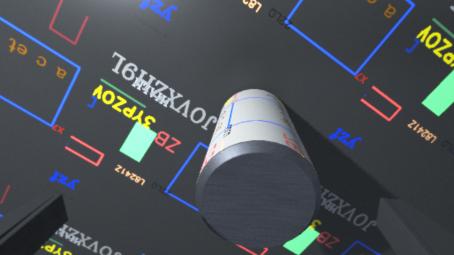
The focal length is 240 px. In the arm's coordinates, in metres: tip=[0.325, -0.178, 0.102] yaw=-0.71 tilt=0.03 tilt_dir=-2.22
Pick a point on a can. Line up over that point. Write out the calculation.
Can: pixel (257, 175)
Where the gripper would land: (228, 153)
Gap right in the picture ≈ 0.014 m
Gap up in the picture ≈ -0.010 m
Picture right, in the arm's axes = (cos(yaw), sin(yaw)) = (cos(-0.71), sin(-0.71)) = (0.758, -0.652)
Picture up, in the arm's axes = (-sin(yaw), cos(yaw)) = (0.652, 0.758)
Move = gap right × picture right + gap up × picture up = 0.014 × (0.758, -0.652) + (-0.010) × (0.652, 0.758) = (0.004, -0.017) m
New position = tip + move = (0.325, -0.178) + (0.004, -0.017) = (0.329, -0.195) m
Length of the move = √(0.004² + (-0.017)²) = 0.017 m
Already lined up (within 0.02 m)? 0.017 < 0.02, so yes
